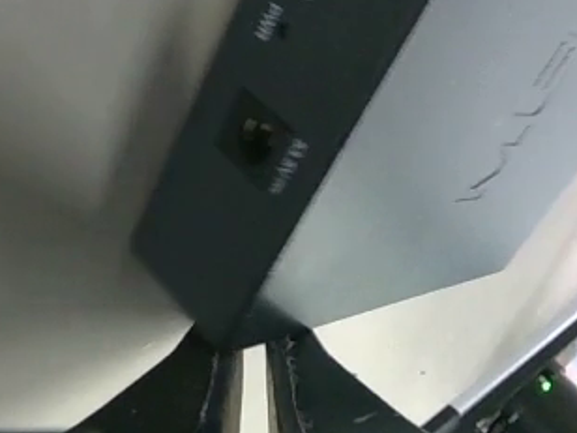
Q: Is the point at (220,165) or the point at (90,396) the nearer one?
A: Depth-wise, of the point at (220,165) and the point at (90,396), the nearer is the point at (220,165).
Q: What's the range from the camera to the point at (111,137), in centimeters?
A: Measured from the camera, the point at (111,137) is 9.8 centimetres away.
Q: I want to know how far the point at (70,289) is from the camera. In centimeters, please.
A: The point at (70,289) lies at roughly 11.4 centimetres from the camera.
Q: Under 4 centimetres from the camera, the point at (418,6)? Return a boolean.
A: False
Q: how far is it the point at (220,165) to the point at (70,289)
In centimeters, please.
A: In the real scene, the point at (220,165) and the point at (70,289) are separated by 3.3 centimetres, point to point.
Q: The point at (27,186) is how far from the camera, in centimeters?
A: The distance between the lens and the point at (27,186) is 9.3 centimetres.
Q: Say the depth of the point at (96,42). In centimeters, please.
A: In this image, the depth of the point at (96,42) is roughly 8.6 centimetres.
